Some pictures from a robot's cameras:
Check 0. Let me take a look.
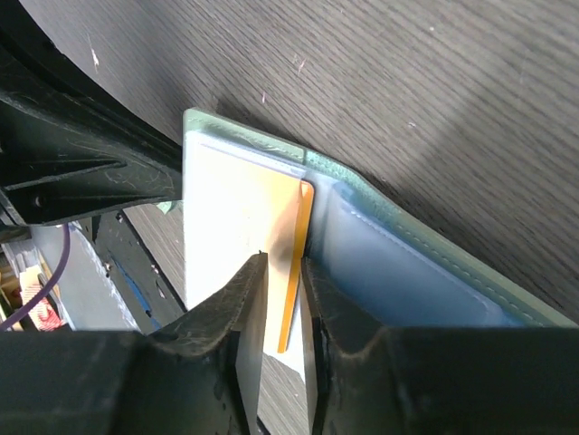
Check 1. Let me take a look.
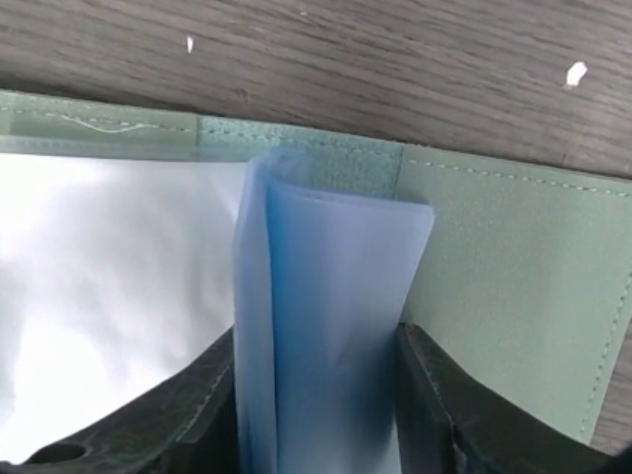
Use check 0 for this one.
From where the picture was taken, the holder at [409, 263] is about 11.3 cm away.
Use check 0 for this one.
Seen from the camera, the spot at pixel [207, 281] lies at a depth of 18.7 cm.
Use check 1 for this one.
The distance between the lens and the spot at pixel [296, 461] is 12.7 cm.
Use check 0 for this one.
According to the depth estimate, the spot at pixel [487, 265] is 10.2 cm from the camera.
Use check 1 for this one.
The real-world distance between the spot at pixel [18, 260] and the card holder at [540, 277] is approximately 11.6 cm.
